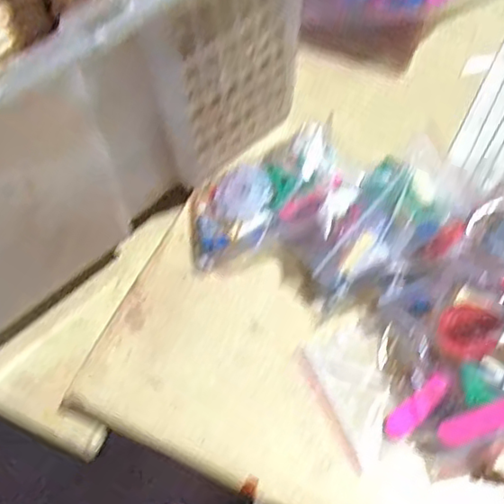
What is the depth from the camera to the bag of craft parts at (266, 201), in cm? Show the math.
Opposite edges: (192, 247), (336, 162)
Real size across the line of sight ≈ 11.0 cm
Apparent size = √((336 − 192)² + (247 − 162)²) = 167 px
Focal length ≈ 620 px
Depth = focal length × real size / apparent size = 620 × 11.0 / 167 = 40.8 cm
